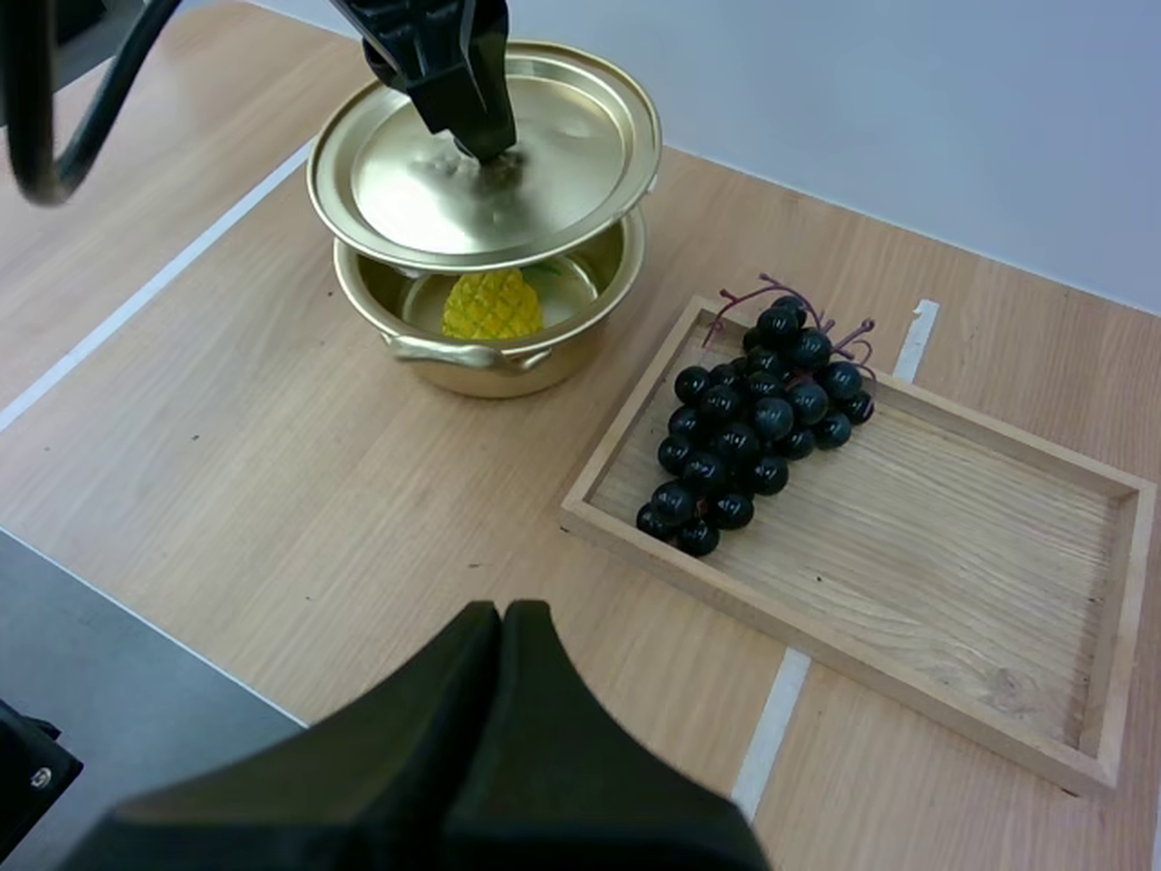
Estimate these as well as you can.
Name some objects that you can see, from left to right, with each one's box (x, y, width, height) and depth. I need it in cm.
1. gold metal pot: [334, 209, 312, 188]; 43.0 cm
2. wooden tray: [562, 299, 594, 494]; 34.9 cm
3. black grape bunch: [637, 274, 239, 283]; 35.3 cm

